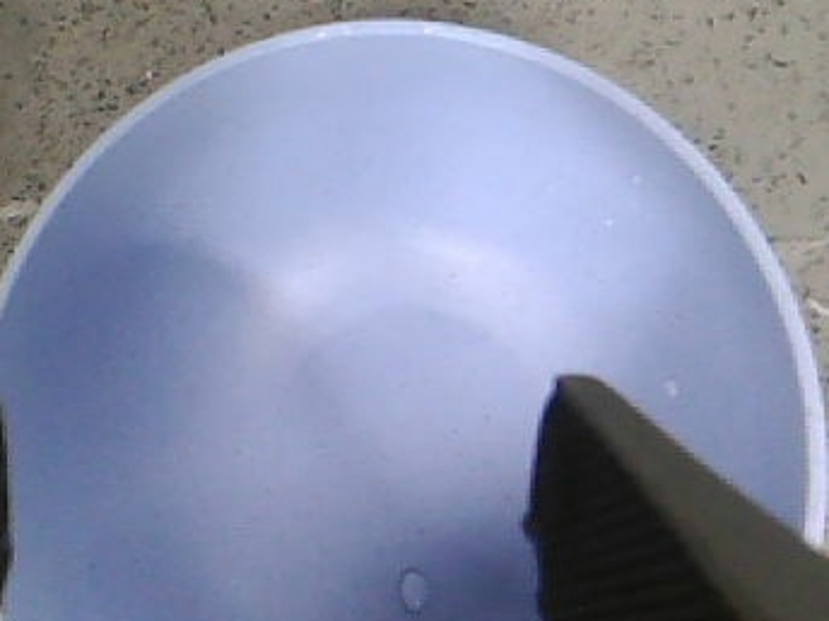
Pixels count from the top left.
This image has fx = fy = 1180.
**Question:** sideways offset the light-blue bowl near column 287, row 318 vs gripper
**Answer:** 0.004 m to the right

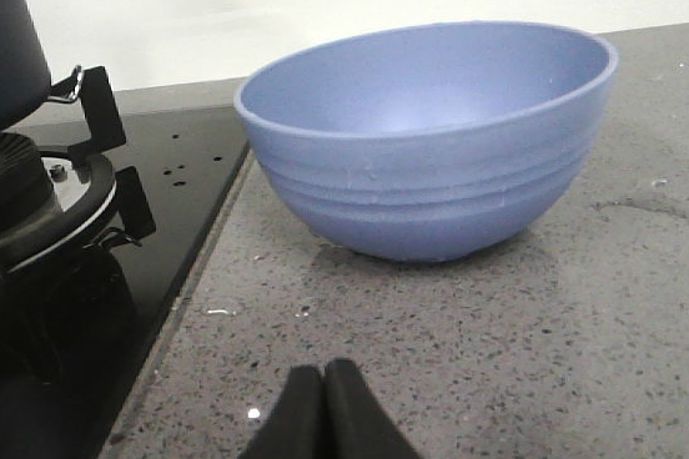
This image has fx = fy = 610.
**Question:** sideways offset the pale blue bowl near column 417, row 142 vs gripper
**Answer:** 0.028 m to the right

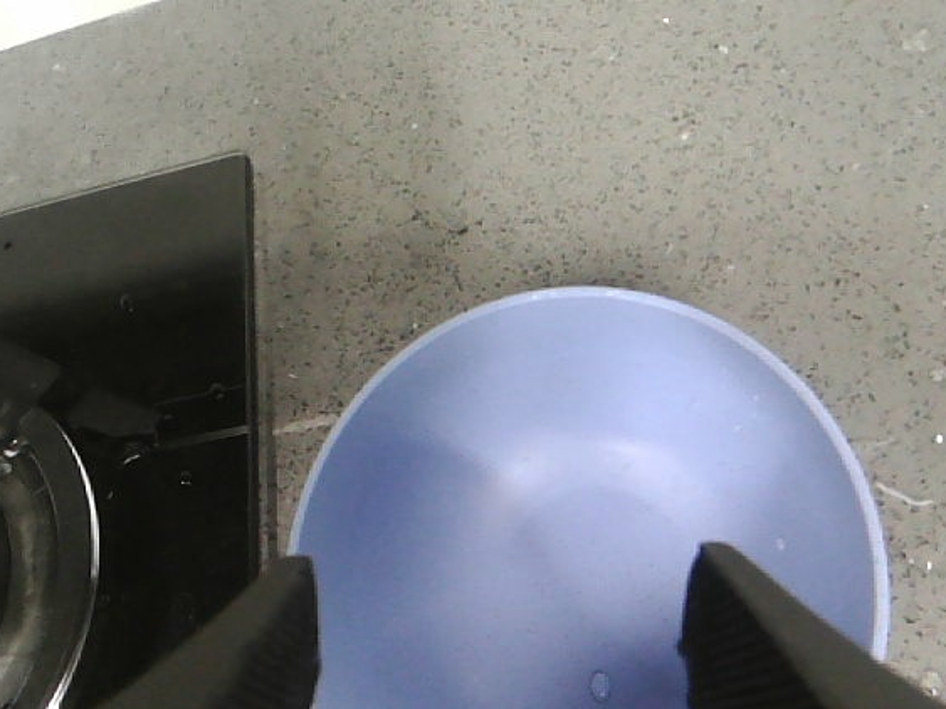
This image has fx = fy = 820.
**Question:** sideways offset the light-blue bowl near column 518, row 491 vs gripper
**Answer:** 0.005 m to the right

